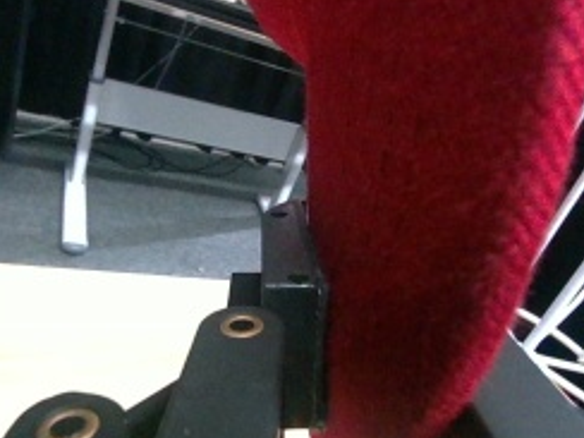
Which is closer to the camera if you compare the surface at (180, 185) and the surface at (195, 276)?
the surface at (195, 276)
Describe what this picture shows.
A red, knitted-looking fabric item fills much of the view beside a black gripper finger, with a pale surface below and metal legs standing on a grey floor behind.
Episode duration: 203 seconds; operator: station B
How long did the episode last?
The episode lasted 203 seconds.
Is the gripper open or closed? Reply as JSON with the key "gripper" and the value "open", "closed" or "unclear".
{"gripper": "unclear"}
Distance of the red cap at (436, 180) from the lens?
~6 cm
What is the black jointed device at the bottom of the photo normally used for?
It is a gripper, normally used for grasping and holding objects.
